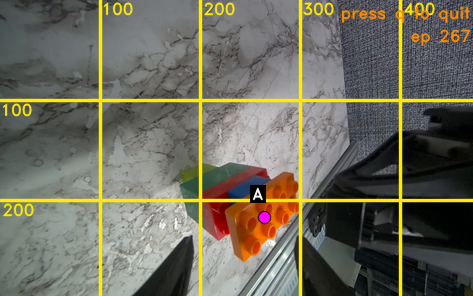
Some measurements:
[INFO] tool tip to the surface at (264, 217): 2.3 centimetres
